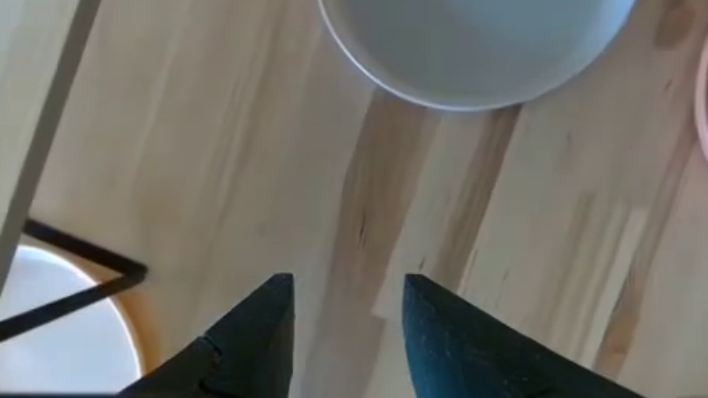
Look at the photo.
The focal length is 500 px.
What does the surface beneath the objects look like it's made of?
It looks like wood, in strips of lighter and darker grain.

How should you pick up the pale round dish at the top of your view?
Grip its rim gently and keep it level.

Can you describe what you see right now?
I see a wooden surface with a pale bowl or dish at the top, a round white item behind a dark bent bar at the lower left, a sliver of something pink at the right edge, and my two dark gripper fingers at the bottom.

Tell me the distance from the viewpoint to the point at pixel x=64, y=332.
32.7 cm.

